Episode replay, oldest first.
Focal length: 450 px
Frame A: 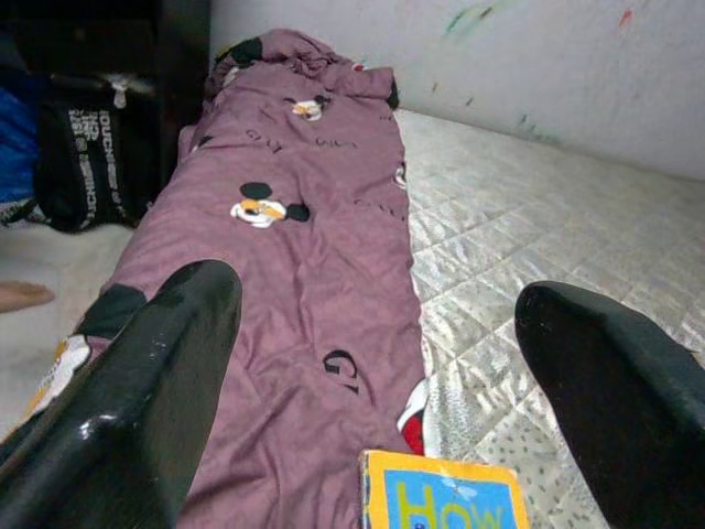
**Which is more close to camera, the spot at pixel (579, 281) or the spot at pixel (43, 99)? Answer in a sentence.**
Comparing the spot at pixel (579, 281) and the spot at pixel (43, 99), the smaller distance from the camera belongs to the spot at pixel (579, 281).

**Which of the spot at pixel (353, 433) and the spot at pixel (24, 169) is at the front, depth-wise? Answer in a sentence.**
Checking the spot at pixel (353, 433) against the spot at pixel (24, 169), the one with less depth is the spot at pixel (353, 433).

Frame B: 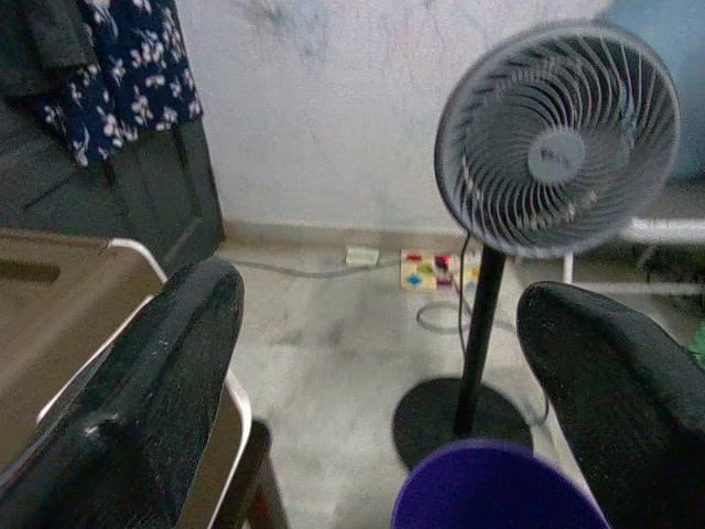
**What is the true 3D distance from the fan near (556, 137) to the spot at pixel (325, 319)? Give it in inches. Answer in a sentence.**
The distance from the fan near (556, 137) to the spot at pixel (325, 319) is 32.7 inches.

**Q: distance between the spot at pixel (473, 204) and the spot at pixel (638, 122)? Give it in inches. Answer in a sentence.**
The distance separating the spot at pixel (473, 204) and the spot at pixel (638, 122) is roughly 7.6 inches.

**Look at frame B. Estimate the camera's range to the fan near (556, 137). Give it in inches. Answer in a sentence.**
The fan near (556, 137) lies at roughly 19.5 inches from the camera.

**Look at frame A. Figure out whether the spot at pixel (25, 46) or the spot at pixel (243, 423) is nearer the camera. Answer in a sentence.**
Comparing how far the spot at pixel (243, 423) and the spot at pixel (25, 46) are from the camera, the nearer is the spot at pixel (243, 423).

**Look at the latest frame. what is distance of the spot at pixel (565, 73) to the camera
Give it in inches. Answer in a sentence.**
The spot at pixel (565, 73) sits 18.7 inches from the camera.

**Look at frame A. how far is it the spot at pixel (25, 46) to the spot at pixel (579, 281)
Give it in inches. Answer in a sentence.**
The distance from the spot at pixel (25, 46) to the spot at pixel (579, 281) is 46.6 inches.

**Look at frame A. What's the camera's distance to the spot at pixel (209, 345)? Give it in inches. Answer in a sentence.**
Relative to the camera, the spot at pixel (209, 345) sits at a depth of 3.2 inches.

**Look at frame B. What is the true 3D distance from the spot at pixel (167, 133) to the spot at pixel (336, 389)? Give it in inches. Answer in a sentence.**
The real-world distance between the spot at pixel (167, 133) and the spot at pixel (336, 389) is approximately 30.3 inches.

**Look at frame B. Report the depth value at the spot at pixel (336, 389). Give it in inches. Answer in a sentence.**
The spot at pixel (336, 389) has a depth from the camera of 40.6 inches.

